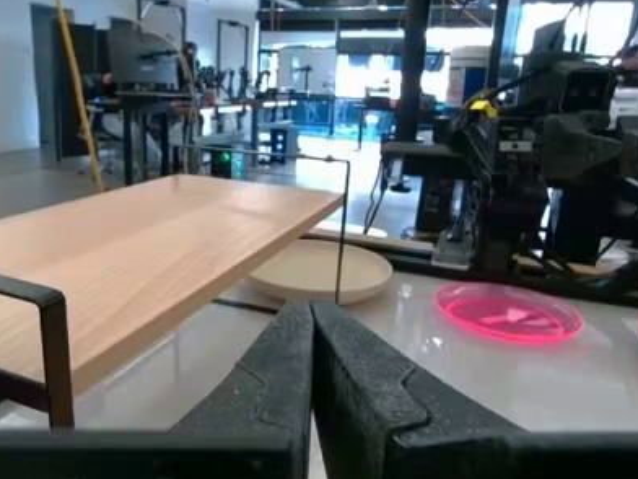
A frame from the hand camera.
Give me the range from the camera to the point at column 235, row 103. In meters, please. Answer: 4.80
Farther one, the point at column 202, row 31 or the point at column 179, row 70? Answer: point at column 202, row 31
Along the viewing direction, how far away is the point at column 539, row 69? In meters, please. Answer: 0.63
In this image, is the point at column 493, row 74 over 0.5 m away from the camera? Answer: yep
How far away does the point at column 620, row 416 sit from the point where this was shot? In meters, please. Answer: 0.45
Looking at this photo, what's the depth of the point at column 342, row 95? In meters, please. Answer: 4.86
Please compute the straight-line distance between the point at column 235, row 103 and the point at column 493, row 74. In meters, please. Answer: 3.93
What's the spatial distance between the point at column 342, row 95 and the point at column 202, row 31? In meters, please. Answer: 1.59
